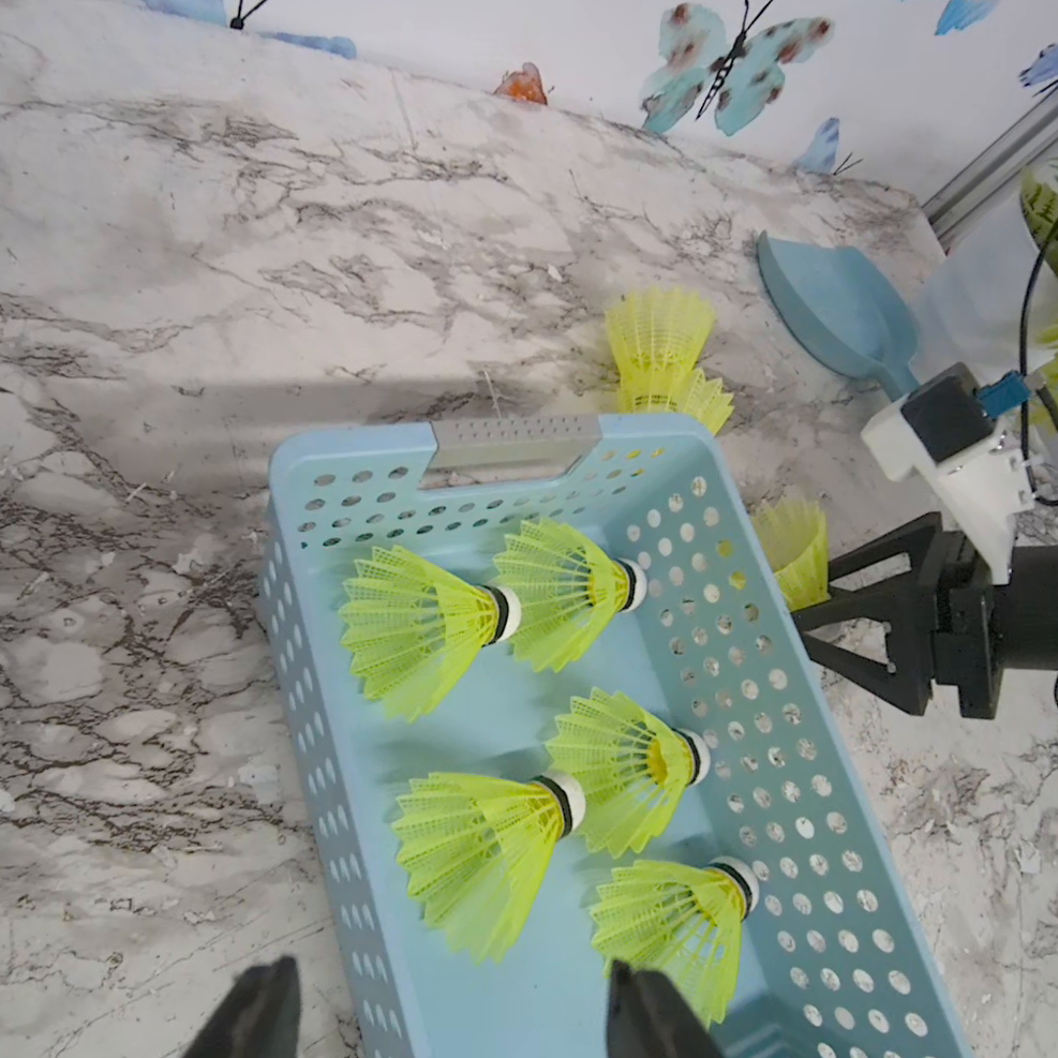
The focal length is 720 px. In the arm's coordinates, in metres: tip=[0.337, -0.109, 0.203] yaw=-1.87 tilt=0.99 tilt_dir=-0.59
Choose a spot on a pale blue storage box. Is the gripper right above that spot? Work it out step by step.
Pale blue storage box: at (840, 1038)
Spot straight below the gripper: (228, 977)
Gap right in the picture ~ 0.246 m
Gap up in the picture ~ -0.023 m
Picture right, in the arm's axes = (cos(yaw), sin(yaw)) = (cos(-1.87), sin(-1.87)) = (-0.295, -0.956)
Picture up, in the arm's axes = (-sin(yaw), cos(yaw)) = (0.956, -0.295)
Move = gap right * picture right + gap up * picture up = 0.246 * (-0.295, -0.956) + (-0.023) * (0.956, -0.295) = (-0.095, -0.228) m
Goal = tip + move = (0.337, -0.109) + (-0.095, -0.228) = (0.242, -0.337) m
Distance to move = sqrt((-0.095)**2 + (-0.228)**2) = 0.247 m
Lined up (within 0.02 m)? 0.247 >= 0.02, so no
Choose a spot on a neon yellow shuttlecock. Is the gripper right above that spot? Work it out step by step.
Neon yellow shuttlecock: at (476, 828)
Spot straight below the gripper: (228, 977)
Gap right in the picture ~ 0.075 m
Gap up in the picture ~ 0.045 m
Picture right, in the arm's axes = (cos(yaw), sin(yaw)) = (cos(-1.87), sin(-1.87)) = (-0.295, -0.956)
Picture up, in the arm's axes = (-sin(yaw), cos(yaw)) = (0.956, -0.295)
Move = gap right * picture right + gap up * picture up = 0.075 * (-0.295, -0.956) + 0.045 * (0.956, -0.295) = (0.021, -0.085) m
Goal = tip + move = (0.337, -0.109) + (0.021, -0.085) = (0.358, -0.194) m
Distance to move = sqrt(0.021**2 + (-0.085)**2) = 0.088 m
Lined up (within 0.02 m)? 0.088 >= 0.02, so no
